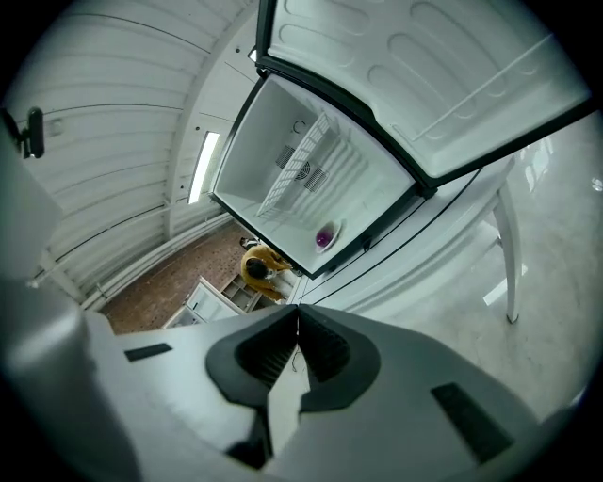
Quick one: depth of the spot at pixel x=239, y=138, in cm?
32.6 cm.
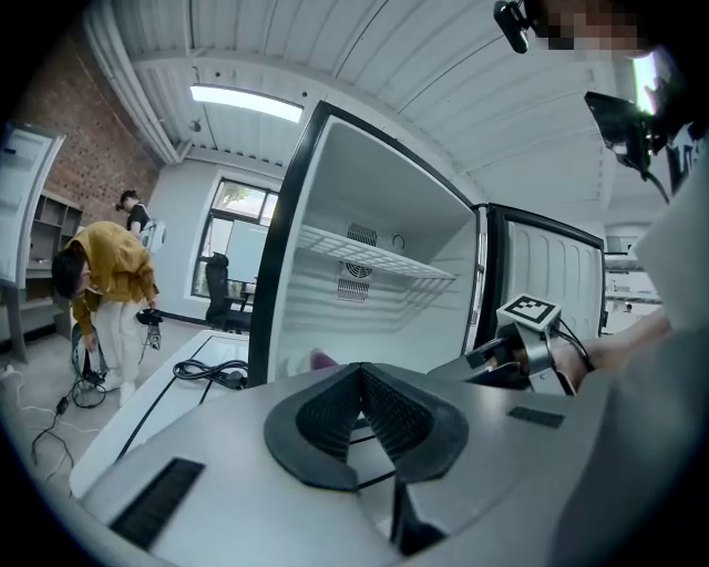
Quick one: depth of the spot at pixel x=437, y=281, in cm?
41.0 cm.
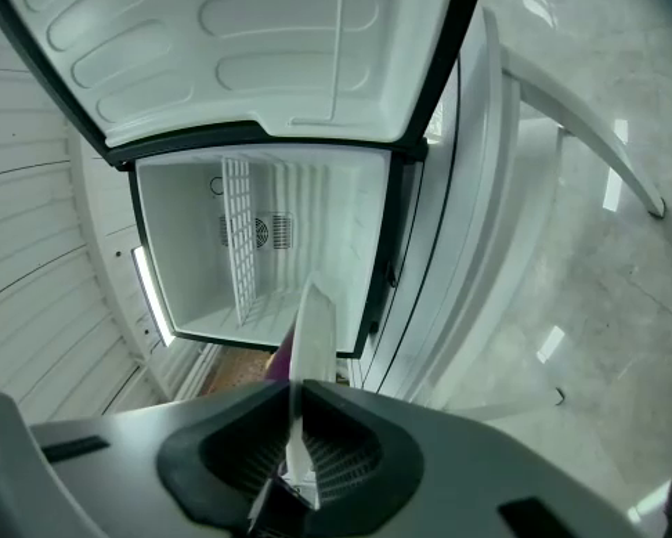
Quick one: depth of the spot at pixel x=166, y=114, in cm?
16.6 cm.
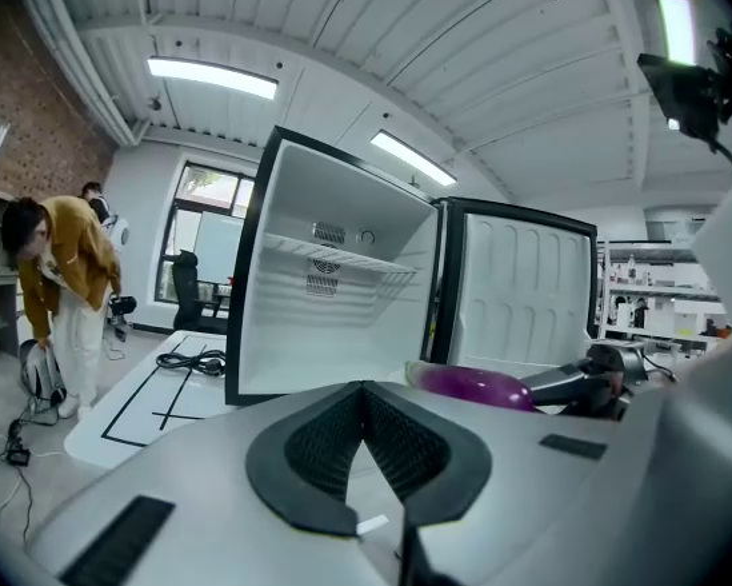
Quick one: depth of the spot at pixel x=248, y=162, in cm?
243.1 cm.
